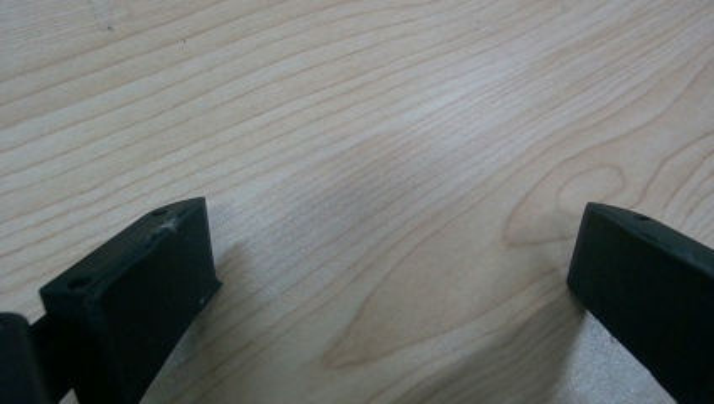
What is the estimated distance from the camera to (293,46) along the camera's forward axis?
128 mm

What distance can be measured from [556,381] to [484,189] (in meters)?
0.051

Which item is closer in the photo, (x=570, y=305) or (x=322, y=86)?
(x=570, y=305)

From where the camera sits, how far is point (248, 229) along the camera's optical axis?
103 millimetres

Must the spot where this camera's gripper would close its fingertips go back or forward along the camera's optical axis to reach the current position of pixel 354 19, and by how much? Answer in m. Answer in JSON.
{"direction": "forward", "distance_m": 0.020}

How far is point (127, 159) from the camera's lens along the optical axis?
0.111 metres

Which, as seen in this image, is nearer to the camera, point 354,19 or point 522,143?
point 522,143

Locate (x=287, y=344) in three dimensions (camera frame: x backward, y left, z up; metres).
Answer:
(-0.090, 0.017, -0.035)

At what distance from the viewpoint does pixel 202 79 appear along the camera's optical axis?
12.3cm

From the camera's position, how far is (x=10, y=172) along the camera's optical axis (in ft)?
0.363

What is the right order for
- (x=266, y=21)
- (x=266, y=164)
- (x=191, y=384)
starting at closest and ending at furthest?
(x=191, y=384) → (x=266, y=164) → (x=266, y=21)

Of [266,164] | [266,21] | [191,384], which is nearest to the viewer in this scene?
[191,384]

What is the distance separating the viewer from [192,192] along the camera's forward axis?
0.107 meters

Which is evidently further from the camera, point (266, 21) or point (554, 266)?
point (266, 21)

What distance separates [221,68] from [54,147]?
57 millimetres

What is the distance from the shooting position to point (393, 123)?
0.381 ft

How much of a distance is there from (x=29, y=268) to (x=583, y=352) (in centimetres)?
14.3

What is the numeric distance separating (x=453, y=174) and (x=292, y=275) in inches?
2.17

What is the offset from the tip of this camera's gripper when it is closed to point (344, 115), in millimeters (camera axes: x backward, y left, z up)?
(-4, 14, 35)

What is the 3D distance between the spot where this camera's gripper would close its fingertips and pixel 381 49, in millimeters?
63

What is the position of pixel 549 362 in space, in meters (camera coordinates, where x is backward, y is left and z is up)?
(-0.085, -0.045, -0.038)

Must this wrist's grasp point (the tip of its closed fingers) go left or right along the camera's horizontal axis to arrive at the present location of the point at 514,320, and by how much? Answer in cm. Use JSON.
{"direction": "right", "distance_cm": 2.9}

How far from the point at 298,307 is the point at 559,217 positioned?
0.075 meters

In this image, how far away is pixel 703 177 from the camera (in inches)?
4.13

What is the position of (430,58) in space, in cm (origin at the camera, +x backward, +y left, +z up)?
(-12.7, -2.5, 5.0)

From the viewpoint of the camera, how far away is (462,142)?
0.113m

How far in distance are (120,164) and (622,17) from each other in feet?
0.605
